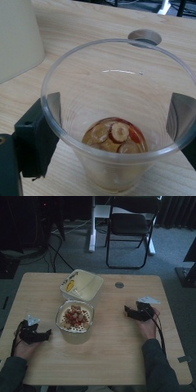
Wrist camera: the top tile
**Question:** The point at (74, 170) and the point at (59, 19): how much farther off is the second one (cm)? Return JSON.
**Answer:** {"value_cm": 17.1}

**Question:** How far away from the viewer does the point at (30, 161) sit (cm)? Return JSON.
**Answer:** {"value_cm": 6.8}

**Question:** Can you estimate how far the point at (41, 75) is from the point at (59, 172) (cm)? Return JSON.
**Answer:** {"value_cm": 12.7}

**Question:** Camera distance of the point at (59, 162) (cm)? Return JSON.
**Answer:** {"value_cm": 15.4}

